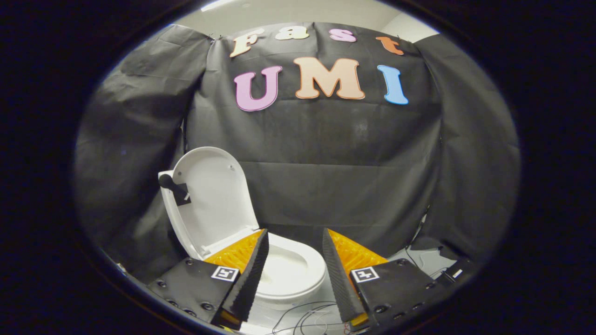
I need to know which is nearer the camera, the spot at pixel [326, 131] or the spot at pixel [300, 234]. spot at pixel [326, 131]
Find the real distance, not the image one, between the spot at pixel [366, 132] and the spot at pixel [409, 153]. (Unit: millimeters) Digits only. 264
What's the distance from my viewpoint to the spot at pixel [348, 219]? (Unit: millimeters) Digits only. 734
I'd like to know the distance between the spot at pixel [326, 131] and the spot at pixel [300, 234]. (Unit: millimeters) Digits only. 627
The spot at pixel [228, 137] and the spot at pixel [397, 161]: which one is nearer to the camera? spot at pixel [397, 161]
